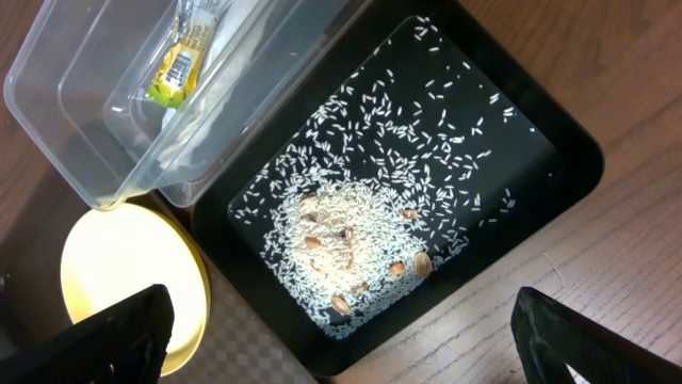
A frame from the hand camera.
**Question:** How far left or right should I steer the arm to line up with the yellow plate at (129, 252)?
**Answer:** About 22.4cm to the left.

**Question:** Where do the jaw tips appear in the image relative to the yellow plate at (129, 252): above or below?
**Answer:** In the image, the jaw tips are below the yellow plate at (129, 252).

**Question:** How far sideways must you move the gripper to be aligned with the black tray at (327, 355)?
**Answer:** 1.0cm to the left, approximately.

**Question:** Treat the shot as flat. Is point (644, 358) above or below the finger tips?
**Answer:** Point (644, 358) appears below the finger tips in the shot.

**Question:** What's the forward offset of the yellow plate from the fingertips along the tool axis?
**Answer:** It's 23.2cm.

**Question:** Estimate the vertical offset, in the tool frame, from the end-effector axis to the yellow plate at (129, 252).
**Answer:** Move 14.1cm down.

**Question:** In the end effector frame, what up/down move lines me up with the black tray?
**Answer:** 19.5cm down in the tool frame.

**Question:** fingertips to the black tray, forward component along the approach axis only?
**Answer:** 15.0cm from the fingertips.

